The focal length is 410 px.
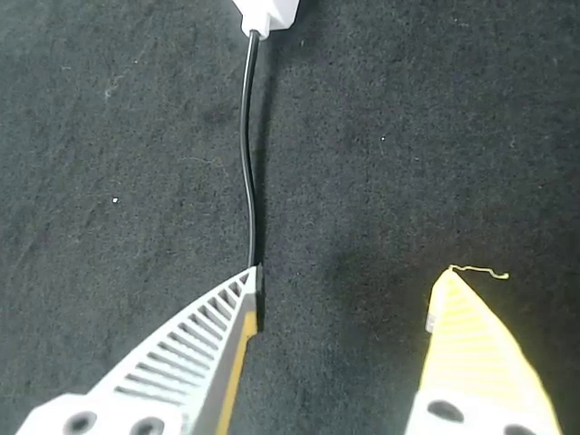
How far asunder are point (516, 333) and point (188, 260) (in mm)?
124

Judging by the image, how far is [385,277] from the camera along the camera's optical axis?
0.150 metres

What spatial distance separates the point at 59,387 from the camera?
0.617ft

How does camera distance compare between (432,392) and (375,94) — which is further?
(375,94)

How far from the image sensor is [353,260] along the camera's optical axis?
0.154 meters

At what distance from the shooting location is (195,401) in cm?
8.0

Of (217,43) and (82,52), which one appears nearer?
(217,43)

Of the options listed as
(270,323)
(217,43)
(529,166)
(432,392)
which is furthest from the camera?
(217,43)

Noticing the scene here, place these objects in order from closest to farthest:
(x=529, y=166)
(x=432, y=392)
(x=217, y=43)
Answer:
(x=432, y=392), (x=529, y=166), (x=217, y=43)

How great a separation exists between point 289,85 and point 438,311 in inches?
4.23

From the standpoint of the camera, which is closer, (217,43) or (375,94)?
(375,94)

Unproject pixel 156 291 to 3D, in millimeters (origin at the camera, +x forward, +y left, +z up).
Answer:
(179, 54, -34)

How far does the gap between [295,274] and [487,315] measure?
0.074 metres

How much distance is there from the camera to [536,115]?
142 mm

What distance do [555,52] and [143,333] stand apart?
192 mm

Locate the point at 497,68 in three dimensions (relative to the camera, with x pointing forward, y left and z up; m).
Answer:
(0.148, -0.077, 0.051)

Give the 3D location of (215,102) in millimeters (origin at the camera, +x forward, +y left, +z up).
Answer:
(182, 29, 48)

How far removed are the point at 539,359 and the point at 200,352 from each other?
0.109 meters

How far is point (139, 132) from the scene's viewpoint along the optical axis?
191 mm

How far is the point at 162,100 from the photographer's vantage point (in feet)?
0.624

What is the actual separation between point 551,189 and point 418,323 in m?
0.063

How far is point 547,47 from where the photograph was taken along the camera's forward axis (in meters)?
0.144

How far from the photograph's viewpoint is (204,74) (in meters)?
0.185
